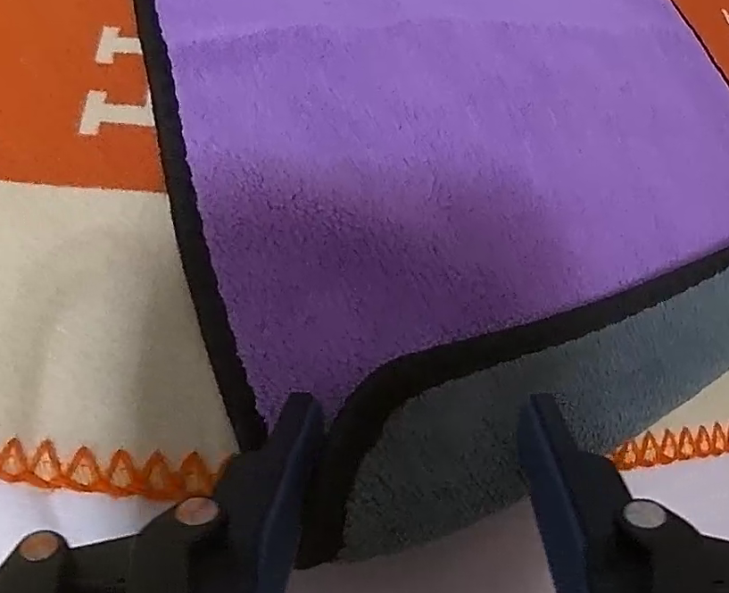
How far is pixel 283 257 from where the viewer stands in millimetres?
144

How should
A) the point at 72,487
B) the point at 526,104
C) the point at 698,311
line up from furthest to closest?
the point at 526,104, the point at 698,311, the point at 72,487

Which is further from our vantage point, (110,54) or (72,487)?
(110,54)

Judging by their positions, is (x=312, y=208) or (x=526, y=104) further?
(x=526, y=104)

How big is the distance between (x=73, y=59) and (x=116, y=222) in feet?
0.211

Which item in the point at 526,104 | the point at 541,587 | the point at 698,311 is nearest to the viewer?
the point at 541,587

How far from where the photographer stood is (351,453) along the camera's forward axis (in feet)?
0.370

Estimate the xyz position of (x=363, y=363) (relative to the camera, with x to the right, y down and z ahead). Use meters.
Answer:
(0.000, 0.017, 0.140)

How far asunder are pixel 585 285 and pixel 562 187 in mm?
36

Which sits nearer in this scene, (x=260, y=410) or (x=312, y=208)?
(x=260, y=410)

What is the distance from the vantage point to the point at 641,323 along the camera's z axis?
0.154m

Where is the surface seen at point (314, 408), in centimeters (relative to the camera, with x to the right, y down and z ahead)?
(-1.1, 2.4, 11.4)

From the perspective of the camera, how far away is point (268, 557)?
0.253ft

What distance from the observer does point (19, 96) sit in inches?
5.54

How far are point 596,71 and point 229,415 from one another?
19.8 centimetres

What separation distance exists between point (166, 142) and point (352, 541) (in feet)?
0.377

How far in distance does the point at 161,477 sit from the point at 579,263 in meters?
0.139

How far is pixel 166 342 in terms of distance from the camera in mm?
132

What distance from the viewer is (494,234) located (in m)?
0.163

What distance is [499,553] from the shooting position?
13.7 cm

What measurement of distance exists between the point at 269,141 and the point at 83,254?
0.062m

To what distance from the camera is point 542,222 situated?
0.559 feet

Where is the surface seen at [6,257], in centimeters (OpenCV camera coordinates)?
(-9.8, -0.9, 12.6)
